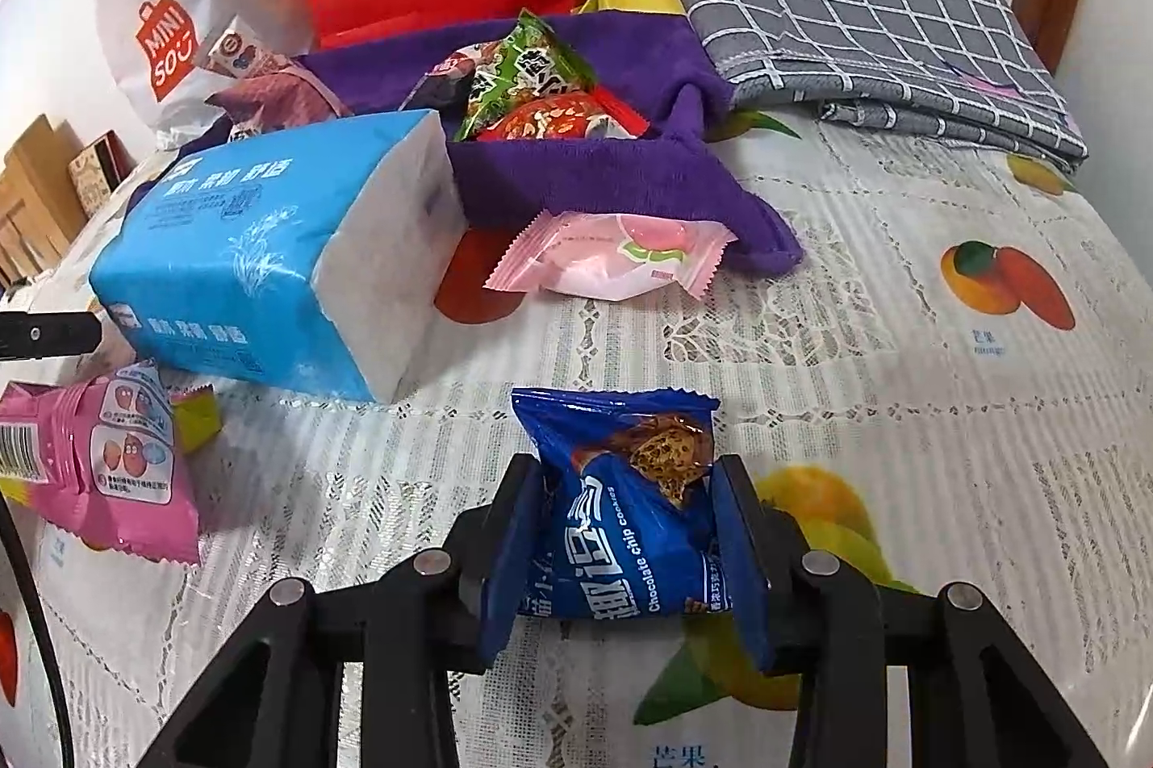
**Question:** Which has the larger depth value, the blue chocolate chip cookie packet at x=627, y=527 or the pale pink sweet packet at x=578, y=254?
**Answer:** Looks like the pale pink sweet packet.

**Question:** Measure the width of the pale pink sweet packet at x=578, y=254 from the image. Use inches.
**Answer:** Around 1.0 inches, I'd say.

**Question:** From the camera, how far is the grey checked cloth at x=905, y=39? Use inches.
**Answer:** Roughly 11.3 inches from the viewpoint.

